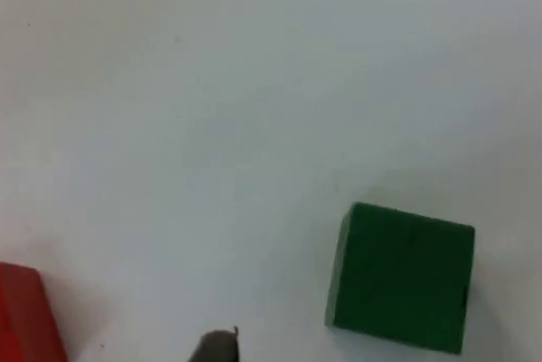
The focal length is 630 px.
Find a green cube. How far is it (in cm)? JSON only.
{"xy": [403, 262], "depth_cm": 24.3}
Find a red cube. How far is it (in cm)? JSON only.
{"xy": [0, 344], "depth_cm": 23.9}
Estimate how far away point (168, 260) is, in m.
0.295
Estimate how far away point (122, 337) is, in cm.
28.8
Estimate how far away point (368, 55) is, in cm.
31.4
